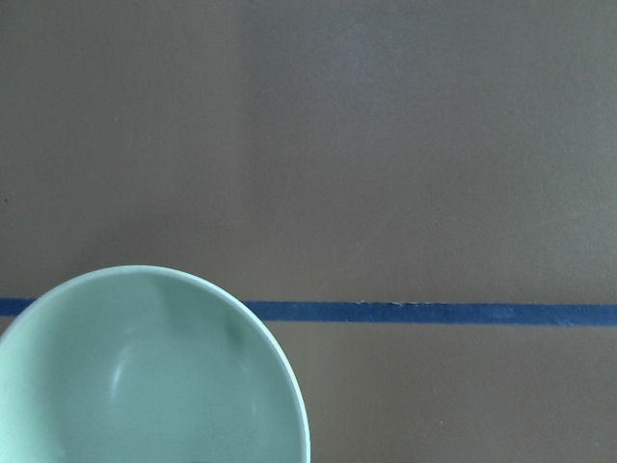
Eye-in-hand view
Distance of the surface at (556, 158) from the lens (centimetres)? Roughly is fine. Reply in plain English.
The camera is 22 centimeters from the surface at (556, 158).
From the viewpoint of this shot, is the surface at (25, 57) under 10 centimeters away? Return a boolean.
false
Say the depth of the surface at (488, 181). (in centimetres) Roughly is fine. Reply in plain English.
22 centimeters, roughly.
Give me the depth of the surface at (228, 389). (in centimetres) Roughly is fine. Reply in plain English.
It's roughly 21 centimeters from the lens.
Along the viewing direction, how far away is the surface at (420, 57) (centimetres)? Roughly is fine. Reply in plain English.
Somewhere near 23 centimeters.
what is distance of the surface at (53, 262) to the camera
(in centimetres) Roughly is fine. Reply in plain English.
Roughly 23 centimeters from the viewpoint.
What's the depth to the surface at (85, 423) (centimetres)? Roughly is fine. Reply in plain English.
About 21 centimeters from the camera.
